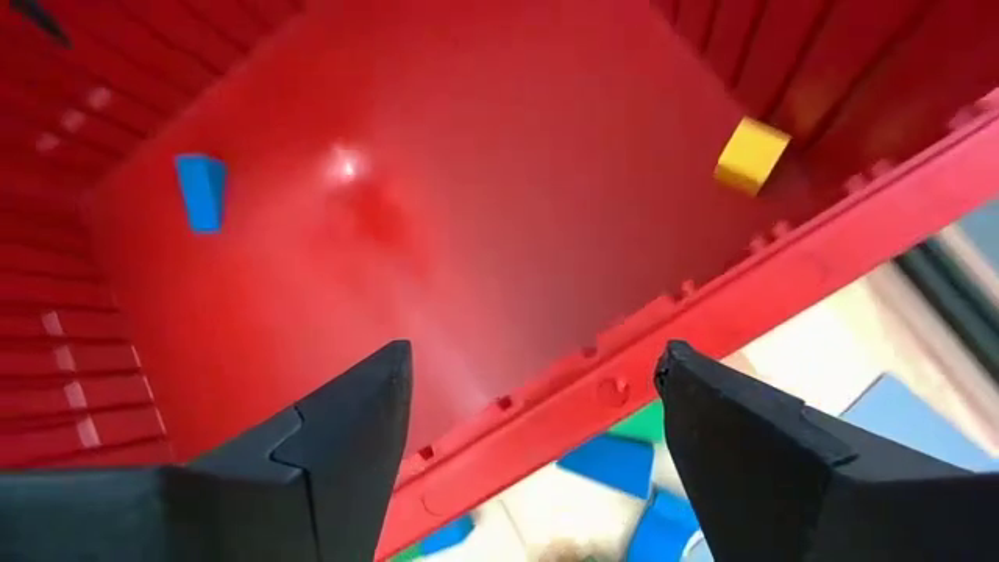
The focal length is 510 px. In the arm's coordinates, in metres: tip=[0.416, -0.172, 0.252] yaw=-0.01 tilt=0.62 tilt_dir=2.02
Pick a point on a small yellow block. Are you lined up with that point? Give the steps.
Small yellow block: pixel (751, 153)
Spot straight below the gripper: (580, 369)
Gap right in the picture ≈ 0.082 m
Gap up in the picture ≈ 0.133 m
Picture right, in the arm's axes = (cos(yaw), sin(yaw)) = (cos(-0.01), sin(-0.01)) = (1.000, -0.010)
Picture up, in the arm's axes = (-sin(yaw), cos(yaw)) = (0.010, 1.000)
Move = gap right · picture right + gap up · picture up = 0.082 · (1.000, -0.010) + 0.133 · (0.010, 1.000) = (0.083, 0.132) m
Goal = tip + move = (0.416, -0.172) + (0.083, 0.132) = (0.499, -0.040) m
Distance to move = √(0.083² + 0.132²) = 0.156 m
Lined up (within 0.02 m)? 0.156 ≥ 0.02, so no
